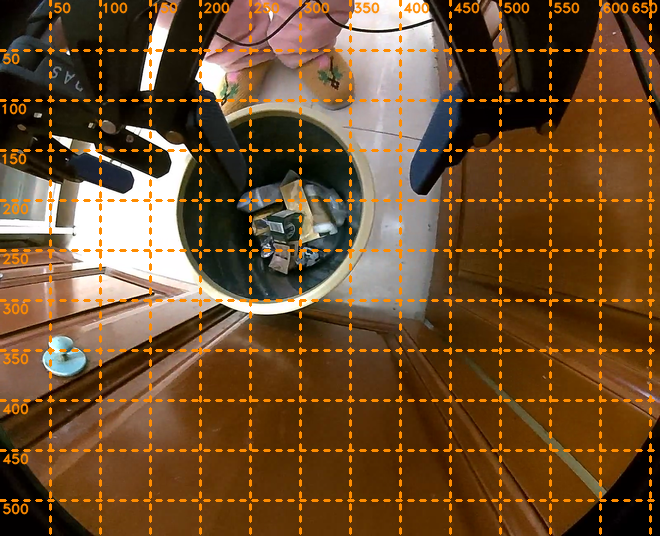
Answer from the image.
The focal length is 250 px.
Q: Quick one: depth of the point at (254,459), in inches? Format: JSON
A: {"answer_in": 3.9}
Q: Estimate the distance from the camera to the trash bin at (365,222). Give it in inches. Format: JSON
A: {"answer_in": 9.7}
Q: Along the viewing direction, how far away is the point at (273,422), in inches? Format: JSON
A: {"answer_in": 5.3}
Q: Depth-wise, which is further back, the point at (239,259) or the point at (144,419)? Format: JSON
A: {"answer": "point at (239,259)"}
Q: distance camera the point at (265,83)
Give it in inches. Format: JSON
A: {"answer_in": 19.3}
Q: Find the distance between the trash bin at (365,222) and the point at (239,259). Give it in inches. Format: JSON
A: {"answer_in": 10.0}
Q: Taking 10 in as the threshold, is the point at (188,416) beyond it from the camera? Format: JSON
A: {"answer": false}
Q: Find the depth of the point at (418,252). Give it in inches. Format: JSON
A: {"answer_in": 18.5}
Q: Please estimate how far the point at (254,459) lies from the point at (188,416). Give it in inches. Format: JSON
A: {"answer_in": 2.0}
